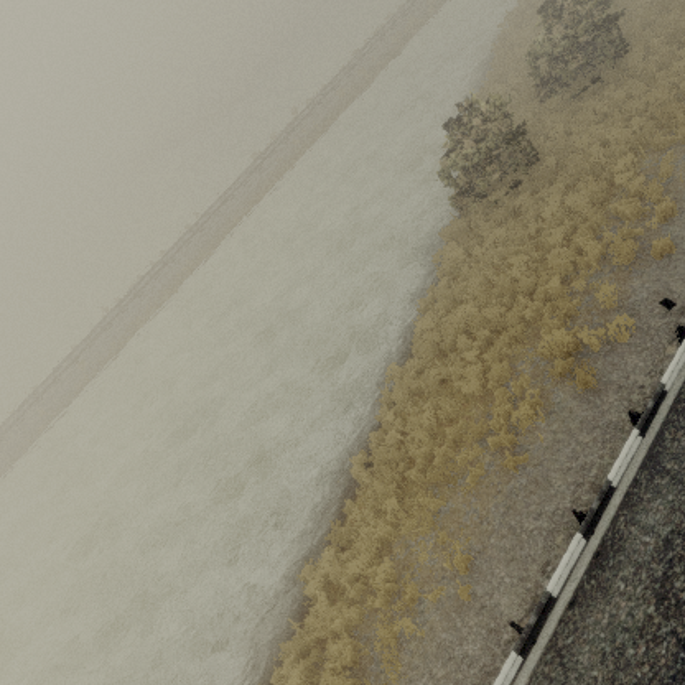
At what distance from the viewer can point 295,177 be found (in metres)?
34.0

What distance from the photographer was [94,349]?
1272 inches

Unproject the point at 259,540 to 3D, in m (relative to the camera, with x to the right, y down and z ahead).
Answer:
(-2.21, 5.39, 14.13)

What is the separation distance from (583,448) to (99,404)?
86.0 ft

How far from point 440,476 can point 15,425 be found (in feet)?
96.4

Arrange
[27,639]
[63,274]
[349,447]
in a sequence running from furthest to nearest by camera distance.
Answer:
[63,274], [27,639], [349,447]

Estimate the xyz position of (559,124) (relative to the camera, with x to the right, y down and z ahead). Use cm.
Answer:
(715, -711, 1727)

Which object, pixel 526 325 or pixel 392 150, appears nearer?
pixel 526 325

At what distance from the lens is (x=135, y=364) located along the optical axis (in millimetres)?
29567

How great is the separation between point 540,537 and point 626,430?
2.55 metres

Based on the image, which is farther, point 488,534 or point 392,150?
point 392,150

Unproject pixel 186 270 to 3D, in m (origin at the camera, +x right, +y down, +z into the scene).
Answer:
(-9.30, -4.23, 33.19)

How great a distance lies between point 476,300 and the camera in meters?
14.4

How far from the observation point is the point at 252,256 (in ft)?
96.6

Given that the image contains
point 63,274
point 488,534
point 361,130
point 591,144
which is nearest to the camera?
point 488,534

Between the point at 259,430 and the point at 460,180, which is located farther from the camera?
the point at 259,430

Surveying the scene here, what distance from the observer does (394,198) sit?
2317 cm

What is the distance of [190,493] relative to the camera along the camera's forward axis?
58.7 feet

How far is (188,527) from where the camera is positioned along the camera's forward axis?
54.7 ft

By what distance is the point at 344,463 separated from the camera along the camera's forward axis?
45.4 feet
